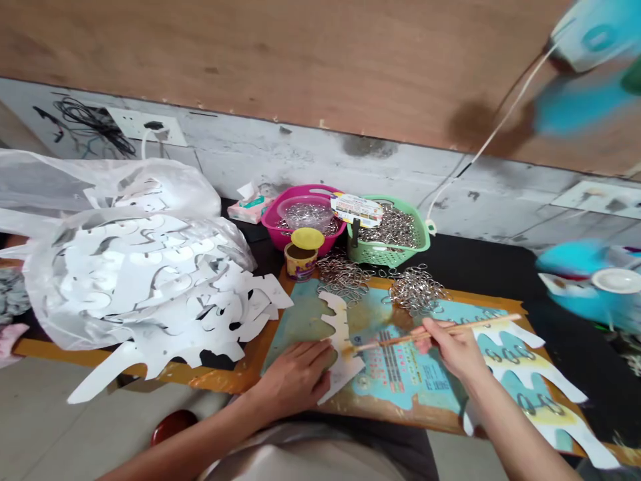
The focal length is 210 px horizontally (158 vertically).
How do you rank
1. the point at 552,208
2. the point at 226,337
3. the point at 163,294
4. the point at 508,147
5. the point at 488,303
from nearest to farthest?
the point at 163,294
the point at 226,337
the point at 508,147
the point at 488,303
the point at 552,208

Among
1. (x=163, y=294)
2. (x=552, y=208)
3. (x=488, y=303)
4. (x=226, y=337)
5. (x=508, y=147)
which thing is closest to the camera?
(x=163, y=294)

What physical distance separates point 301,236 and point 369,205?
0.259 meters

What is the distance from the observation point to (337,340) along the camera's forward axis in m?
0.384

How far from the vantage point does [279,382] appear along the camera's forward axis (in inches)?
11.49

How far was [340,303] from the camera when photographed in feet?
1.442

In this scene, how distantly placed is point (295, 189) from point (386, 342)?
1.742ft

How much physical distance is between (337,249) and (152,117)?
630 millimetres

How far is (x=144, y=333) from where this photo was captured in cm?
33.3

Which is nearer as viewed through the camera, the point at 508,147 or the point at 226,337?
the point at 226,337

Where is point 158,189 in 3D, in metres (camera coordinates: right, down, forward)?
(-0.371, -0.156, 0.498)

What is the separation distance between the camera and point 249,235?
0.607 meters

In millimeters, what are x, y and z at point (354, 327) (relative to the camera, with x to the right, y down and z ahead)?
(67, 229, 409)

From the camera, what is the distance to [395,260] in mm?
504

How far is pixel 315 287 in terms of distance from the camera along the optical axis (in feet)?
1.558

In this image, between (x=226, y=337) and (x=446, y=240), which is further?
(x=446, y=240)

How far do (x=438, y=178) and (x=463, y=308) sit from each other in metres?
0.429

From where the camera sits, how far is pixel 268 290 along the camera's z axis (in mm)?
439

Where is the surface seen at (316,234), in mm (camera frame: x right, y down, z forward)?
(-8, -15, 427)

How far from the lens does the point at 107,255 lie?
0.309 m

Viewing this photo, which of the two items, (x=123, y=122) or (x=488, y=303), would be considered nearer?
(x=488, y=303)

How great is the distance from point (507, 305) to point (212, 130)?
0.931 meters

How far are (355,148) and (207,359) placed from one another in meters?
0.636
